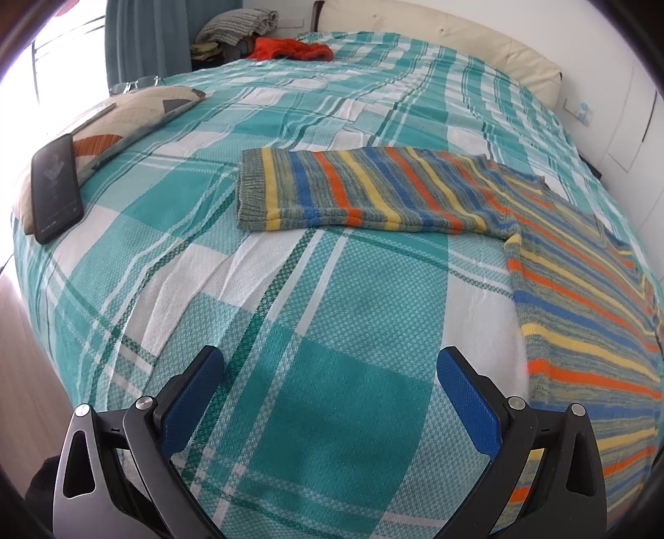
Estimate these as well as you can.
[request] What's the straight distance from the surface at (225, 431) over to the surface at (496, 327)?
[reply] Roughly 159 mm
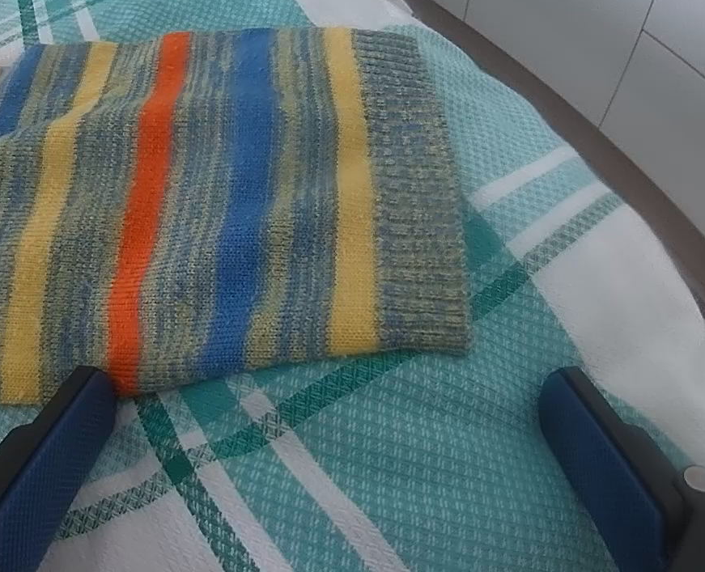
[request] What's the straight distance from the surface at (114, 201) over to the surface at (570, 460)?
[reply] Roughly 109 mm
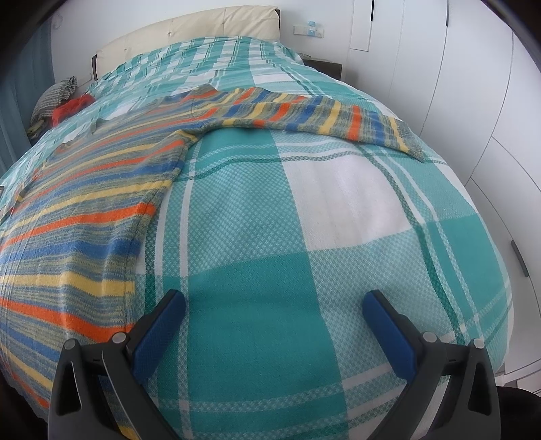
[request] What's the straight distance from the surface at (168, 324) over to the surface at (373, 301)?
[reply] Roughly 89 mm
